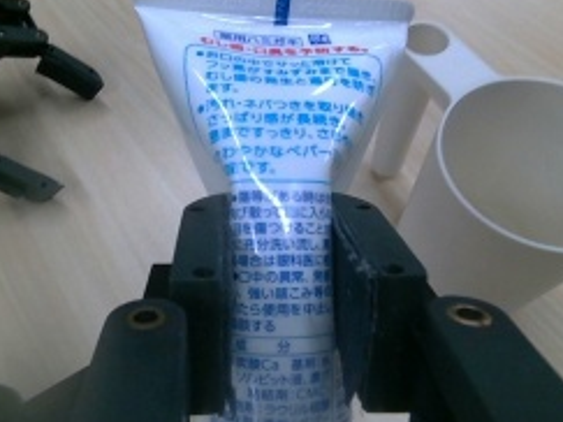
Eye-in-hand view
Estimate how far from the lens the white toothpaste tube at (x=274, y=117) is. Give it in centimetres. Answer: 10.1 centimetres
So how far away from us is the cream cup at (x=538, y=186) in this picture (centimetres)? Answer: 23.6 centimetres
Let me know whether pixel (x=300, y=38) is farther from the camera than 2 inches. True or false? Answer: true
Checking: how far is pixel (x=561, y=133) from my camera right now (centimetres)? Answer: 21.4 centimetres
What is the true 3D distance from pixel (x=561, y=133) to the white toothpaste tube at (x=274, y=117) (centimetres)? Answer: 16.1 centimetres
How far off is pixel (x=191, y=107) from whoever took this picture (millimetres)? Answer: 103 millimetres
